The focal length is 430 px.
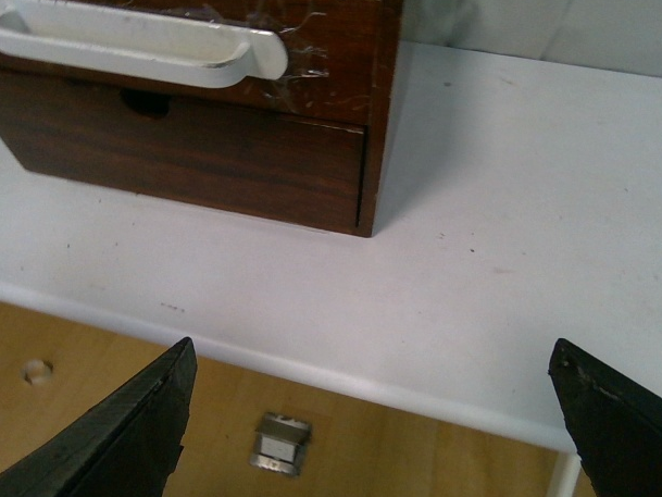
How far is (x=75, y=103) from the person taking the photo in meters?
0.330

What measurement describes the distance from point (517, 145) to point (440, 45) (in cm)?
20.3

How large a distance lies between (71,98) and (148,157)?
68 millimetres

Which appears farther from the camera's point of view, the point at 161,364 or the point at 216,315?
the point at 216,315

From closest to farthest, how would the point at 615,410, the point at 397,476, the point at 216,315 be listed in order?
the point at 615,410 < the point at 216,315 < the point at 397,476

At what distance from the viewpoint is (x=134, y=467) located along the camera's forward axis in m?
0.075

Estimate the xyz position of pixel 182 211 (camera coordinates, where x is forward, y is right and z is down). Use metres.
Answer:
(0.397, -0.137, -0.034)

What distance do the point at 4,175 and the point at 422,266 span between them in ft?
1.363

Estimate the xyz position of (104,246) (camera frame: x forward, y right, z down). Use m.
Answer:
(0.373, -0.196, -0.002)

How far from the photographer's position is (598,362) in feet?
0.287

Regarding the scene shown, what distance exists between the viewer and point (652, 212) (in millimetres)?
406

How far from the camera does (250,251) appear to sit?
370mm

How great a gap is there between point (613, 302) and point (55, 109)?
47.1cm

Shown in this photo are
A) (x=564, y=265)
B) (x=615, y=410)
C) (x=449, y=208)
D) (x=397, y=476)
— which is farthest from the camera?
(x=397, y=476)

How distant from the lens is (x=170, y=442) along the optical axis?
0.087 m

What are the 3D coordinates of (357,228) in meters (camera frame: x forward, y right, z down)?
(0.372, 0.022, -0.017)

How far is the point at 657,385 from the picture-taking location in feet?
0.996

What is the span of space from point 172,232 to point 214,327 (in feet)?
0.350

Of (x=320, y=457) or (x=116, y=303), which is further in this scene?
(x=320, y=457)

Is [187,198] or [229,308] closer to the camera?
[229,308]

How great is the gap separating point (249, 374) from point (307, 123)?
186 millimetres

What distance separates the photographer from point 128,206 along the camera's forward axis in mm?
401

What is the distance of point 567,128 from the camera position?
0.480 metres
